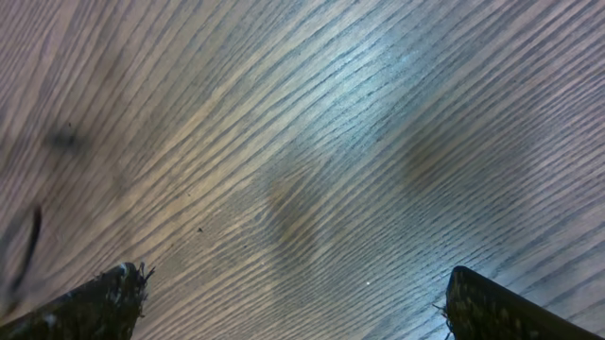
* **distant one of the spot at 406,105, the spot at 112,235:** the spot at 112,235
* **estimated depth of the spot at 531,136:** 5.4 inches
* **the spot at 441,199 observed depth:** 6.0 inches
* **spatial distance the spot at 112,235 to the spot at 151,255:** 1.4 inches
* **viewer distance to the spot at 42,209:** 9.5 inches
